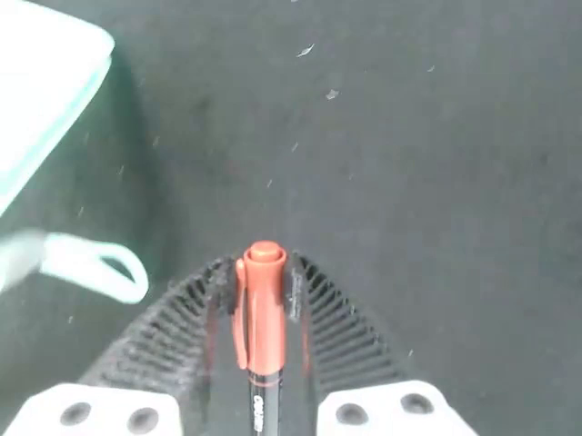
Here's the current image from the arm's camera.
Operator: At which pixel can you see the strap, and how far away, in millimeters? Write "NOT_FOUND" for anything that's not in the picture.
Robot: <101, 267>, 263 millimeters
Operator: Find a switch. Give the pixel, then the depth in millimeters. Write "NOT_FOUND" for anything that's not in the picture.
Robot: NOT_FOUND
Operator: what depth is the point at <533, 75> at
Robot: Depth: 256 millimeters.
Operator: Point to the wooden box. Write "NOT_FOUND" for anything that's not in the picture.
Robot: NOT_FOUND
Operator: camera to the point at <511, 298> distance pls
Robot: 274 millimeters from the camera.
